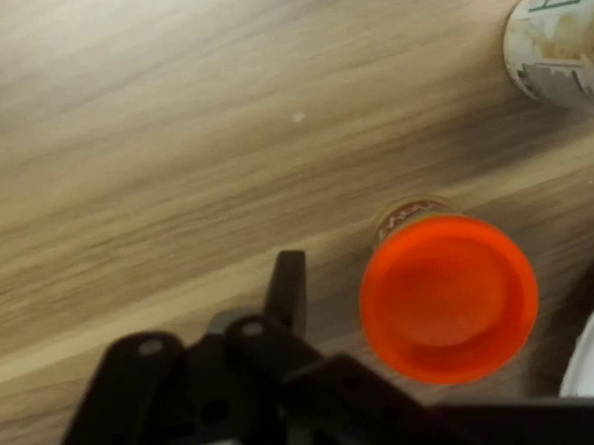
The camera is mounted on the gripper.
estimated width of the orange lid (cm)	5.1
the orange lid z distance from camera (cm)	16.5
